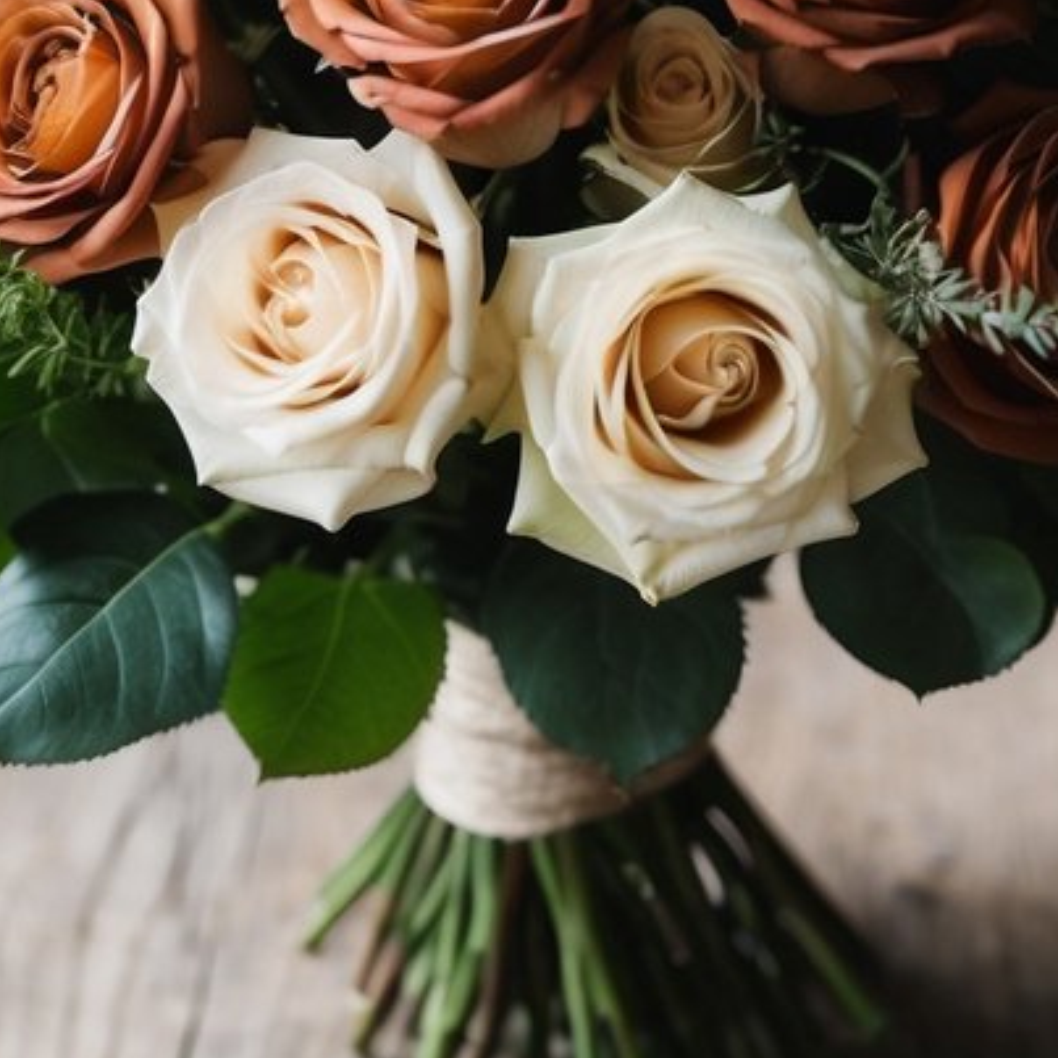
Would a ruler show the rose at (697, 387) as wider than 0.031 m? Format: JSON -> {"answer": true}
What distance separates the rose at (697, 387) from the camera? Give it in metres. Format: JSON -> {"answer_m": 0.746}
